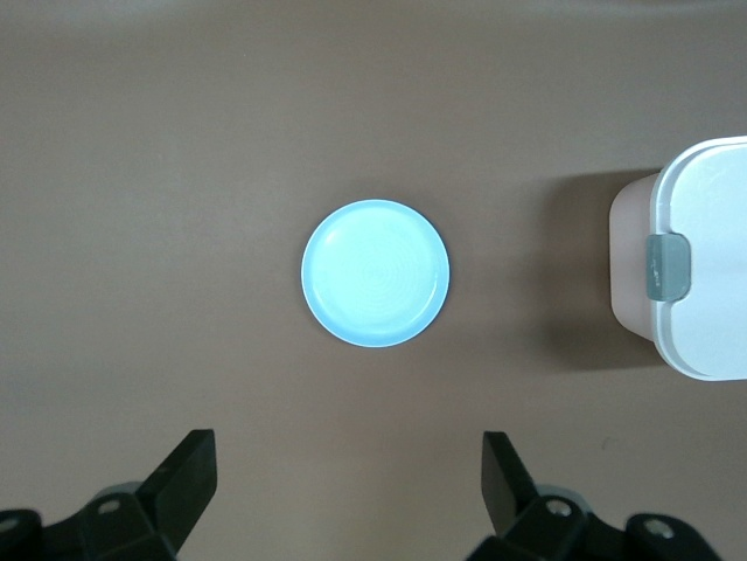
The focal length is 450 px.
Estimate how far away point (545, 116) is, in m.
0.571
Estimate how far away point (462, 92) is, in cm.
56.8
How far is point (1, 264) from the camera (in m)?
0.583
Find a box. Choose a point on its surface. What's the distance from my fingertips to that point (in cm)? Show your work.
Where the fingertips would meet: at (348, 456), depth ≈ 16.4 cm
Box: at (705, 270), depth ≈ 43.6 cm
Ahead = object depth - fingertip depth = 43.6 - 16.4 = 27.2 cm
Right of the fingertips ≈ 33.0 cm
Down from the fingertips ≈ -7.7 cm
Total distance = sqrt(ahead^2 + right^2 + down^2) = sqrt(27.2^2 + 33.0^2 + (-7.7)^2) = 43.5 cm
